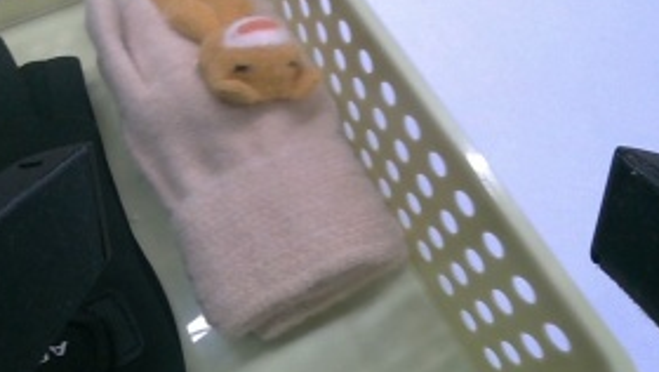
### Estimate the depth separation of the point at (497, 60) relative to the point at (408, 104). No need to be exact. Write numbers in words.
Four inches

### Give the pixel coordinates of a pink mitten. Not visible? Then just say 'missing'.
(255, 201)

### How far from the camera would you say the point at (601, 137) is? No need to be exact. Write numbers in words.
Ten inches

